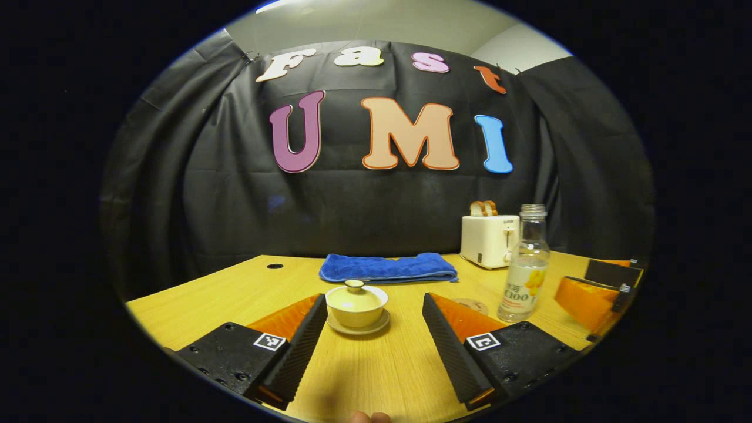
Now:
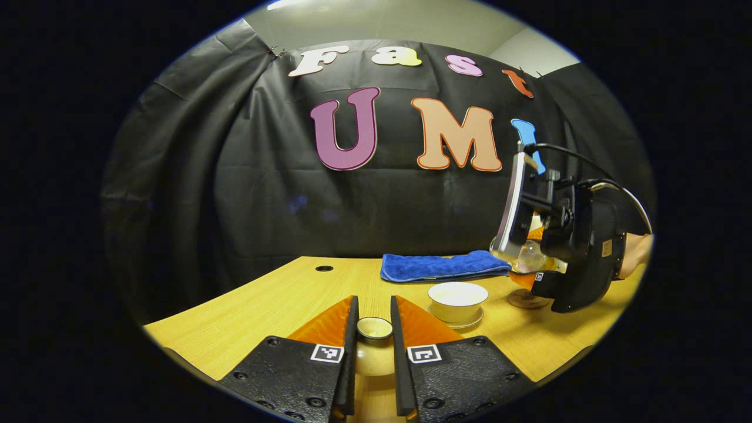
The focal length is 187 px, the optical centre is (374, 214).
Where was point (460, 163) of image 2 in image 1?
[410, 162]
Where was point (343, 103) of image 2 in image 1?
[295, 107]
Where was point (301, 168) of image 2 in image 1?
[259, 171]
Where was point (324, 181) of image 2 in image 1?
[279, 183]
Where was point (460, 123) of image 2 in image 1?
[413, 121]
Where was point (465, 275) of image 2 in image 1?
[400, 278]
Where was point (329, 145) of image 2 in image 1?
[283, 149]
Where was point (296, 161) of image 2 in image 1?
[255, 164]
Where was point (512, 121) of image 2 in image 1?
[476, 117]
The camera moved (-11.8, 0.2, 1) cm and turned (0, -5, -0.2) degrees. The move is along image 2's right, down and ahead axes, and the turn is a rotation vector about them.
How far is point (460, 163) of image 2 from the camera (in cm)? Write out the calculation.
Match in image 1: (410, 162)
Lens distortion: too large to triangulate
Estimated depth ≈ 56.4 cm
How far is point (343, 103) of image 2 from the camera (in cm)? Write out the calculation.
Match in image 1: (295, 107)
Lens distortion: too large to triangulate
Estimated depth ≈ 52.6 cm
